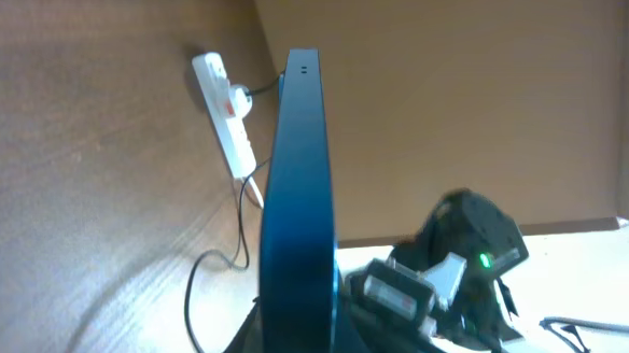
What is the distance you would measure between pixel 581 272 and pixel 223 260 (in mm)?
2740

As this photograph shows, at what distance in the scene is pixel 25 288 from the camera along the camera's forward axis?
0.842 ft

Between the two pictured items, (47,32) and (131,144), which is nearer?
(47,32)

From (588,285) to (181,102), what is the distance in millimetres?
2942

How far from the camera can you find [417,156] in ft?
3.077

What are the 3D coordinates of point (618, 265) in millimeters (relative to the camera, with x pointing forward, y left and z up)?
(2309, -1998, -584)

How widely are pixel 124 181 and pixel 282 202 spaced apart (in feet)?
1.182

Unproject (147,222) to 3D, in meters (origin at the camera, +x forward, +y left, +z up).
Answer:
(0.387, 0.188, -0.051)

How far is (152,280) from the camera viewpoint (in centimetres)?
38.0

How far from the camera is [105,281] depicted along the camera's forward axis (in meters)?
0.323

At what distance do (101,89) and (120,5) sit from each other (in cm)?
12.2

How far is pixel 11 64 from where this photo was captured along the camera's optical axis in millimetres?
276

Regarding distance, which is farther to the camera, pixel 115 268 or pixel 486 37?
pixel 486 37

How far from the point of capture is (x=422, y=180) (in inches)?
37.79

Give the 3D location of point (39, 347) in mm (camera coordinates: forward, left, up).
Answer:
(258, 210, -130)

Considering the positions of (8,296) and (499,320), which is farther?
(499,320)

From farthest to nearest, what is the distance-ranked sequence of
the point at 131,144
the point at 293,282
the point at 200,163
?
the point at 200,163 > the point at 131,144 > the point at 293,282

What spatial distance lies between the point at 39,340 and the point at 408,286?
27.8cm

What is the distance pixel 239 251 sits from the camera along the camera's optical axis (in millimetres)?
575

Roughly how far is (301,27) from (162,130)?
564 mm

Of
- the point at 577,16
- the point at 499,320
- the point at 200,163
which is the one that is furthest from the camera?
the point at 577,16

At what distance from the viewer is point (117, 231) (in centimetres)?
34.8

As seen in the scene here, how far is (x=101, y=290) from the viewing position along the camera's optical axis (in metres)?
0.317
